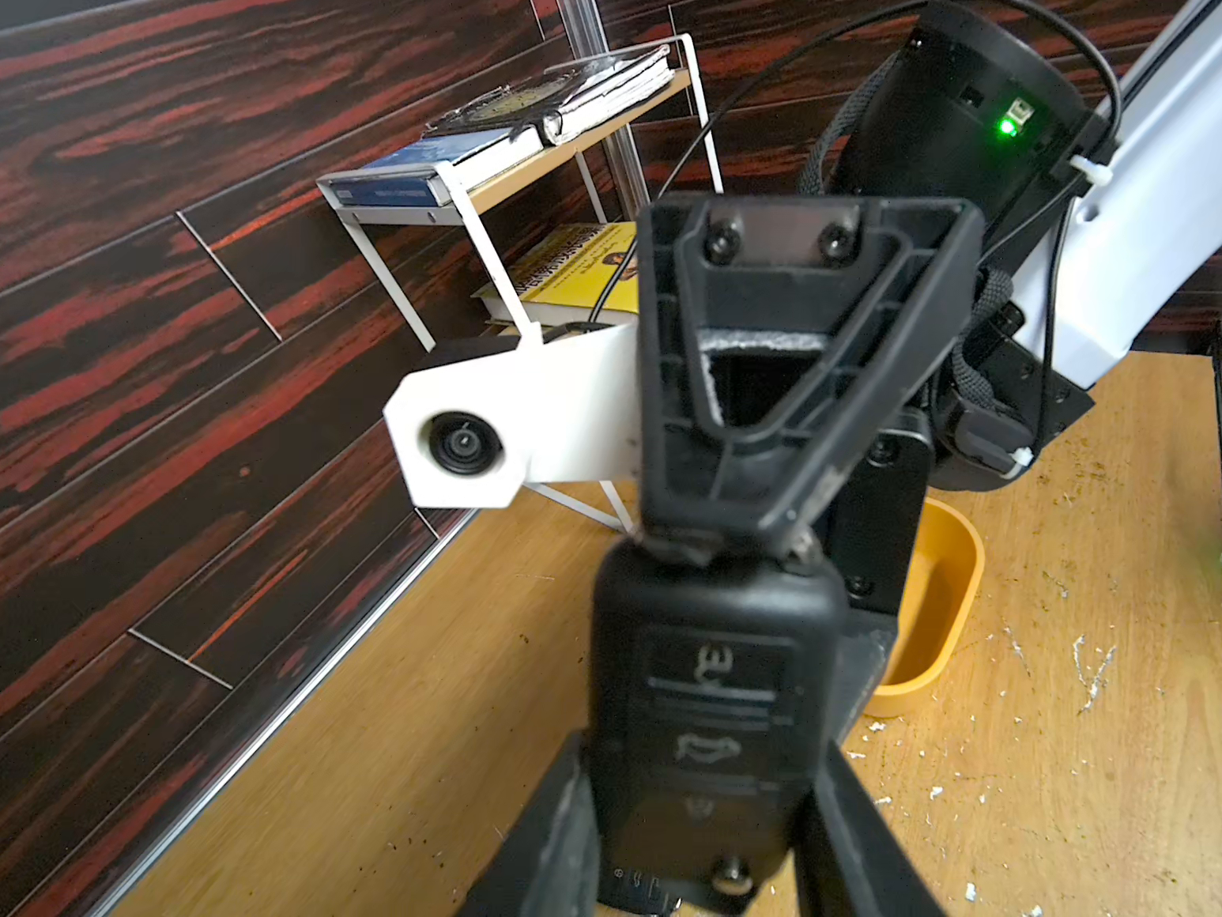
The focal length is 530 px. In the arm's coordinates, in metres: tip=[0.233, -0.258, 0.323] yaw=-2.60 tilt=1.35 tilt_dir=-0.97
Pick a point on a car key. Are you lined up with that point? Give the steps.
Car key: at (712, 690)
Where the gripper would land if lowered vertically: (686, 748)
Gap right in the image ~ 0.011 m
Gap up in the image ~ -0.005 m, after correcting for the viewing angle (in raw pixels, the point is above the landing spot)
Image right, in the arm's axes = (cos(yaw), sin(yaw)) = (cos(-2.60), sin(-2.60)) = (-0.857, -0.516)
Image up, in the arm's axes = (-sin(yaw), cos(yaw)) = (0.516, -0.857)
Move = gap right * image right + gap up * image up = 0.011 * (-0.857, -0.516) + (-0.005) * (0.516, -0.857) = (-0.012, -0.001) m
New position = tip + move = (0.233, -0.258) + (-0.012, -0.001) = (0.221, -0.259) m
Length of the move = sqrt((-0.012)**2 + (-0.001)**2) = 0.012 m
Lined up (within 0.02 m)? 0.012 < 0.02, so yes
